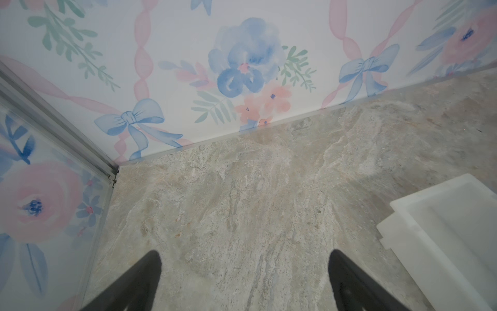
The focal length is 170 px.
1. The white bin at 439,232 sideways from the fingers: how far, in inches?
11.2in to the right
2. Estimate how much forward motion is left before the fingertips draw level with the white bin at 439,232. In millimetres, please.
118mm
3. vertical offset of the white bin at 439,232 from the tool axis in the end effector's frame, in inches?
4.7in down
